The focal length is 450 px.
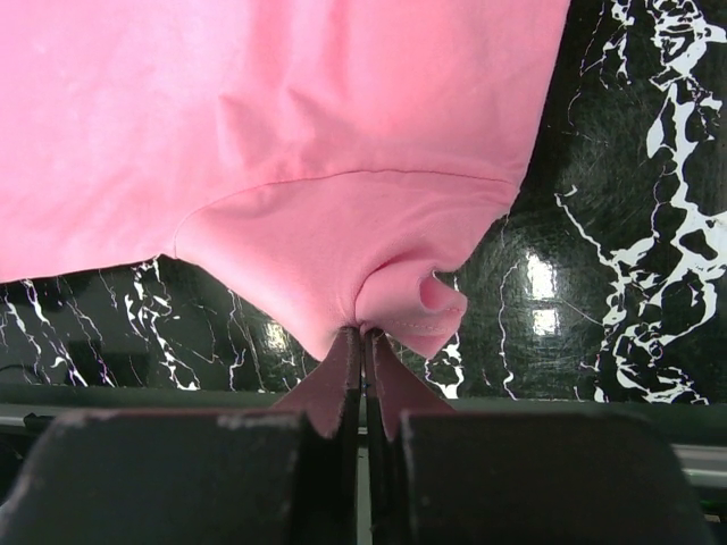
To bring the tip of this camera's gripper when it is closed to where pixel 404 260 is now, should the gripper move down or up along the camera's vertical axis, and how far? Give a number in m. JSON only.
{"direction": "up", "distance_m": 0.025}

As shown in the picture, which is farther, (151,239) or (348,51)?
(151,239)

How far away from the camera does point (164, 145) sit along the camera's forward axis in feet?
0.884

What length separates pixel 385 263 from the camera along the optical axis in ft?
0.513

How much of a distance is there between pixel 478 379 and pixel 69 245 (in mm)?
303

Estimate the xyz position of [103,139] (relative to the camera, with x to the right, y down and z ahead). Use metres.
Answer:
(-0.172, -0.090, 0.287)

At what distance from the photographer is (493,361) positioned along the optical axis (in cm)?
26.2

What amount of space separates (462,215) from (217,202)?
0.141m

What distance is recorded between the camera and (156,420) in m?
0.034

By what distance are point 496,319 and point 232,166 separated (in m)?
0.170

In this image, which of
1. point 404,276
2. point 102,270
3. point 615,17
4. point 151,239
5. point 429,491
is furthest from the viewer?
point 102,270

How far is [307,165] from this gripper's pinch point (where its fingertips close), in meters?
0.114

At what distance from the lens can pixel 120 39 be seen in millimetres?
257

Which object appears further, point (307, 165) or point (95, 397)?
point (95, 397)

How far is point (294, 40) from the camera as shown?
8.75 inches

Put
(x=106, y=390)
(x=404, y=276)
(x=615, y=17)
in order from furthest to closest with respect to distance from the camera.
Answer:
(x=106, y=390), (x=615, y=17), (x=404, y=276)

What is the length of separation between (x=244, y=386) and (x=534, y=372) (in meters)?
0.207

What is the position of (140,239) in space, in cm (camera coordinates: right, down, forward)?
(-15.0, -2.5, 29.2)

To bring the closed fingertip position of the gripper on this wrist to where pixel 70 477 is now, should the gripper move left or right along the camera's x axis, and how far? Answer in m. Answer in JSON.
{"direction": "left", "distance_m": 0.019}

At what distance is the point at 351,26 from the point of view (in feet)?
0.688

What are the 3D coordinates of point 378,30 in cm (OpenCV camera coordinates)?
(0.5, -11.5, 20.6)

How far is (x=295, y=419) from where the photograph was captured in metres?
0.037

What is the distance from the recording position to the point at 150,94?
264 mm

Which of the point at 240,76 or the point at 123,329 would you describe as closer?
the point at 240,76

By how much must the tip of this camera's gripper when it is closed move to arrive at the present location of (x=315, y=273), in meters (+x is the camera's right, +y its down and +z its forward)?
(-0.018, -0.021, 0.016)

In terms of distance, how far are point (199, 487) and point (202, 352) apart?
328 millimetres
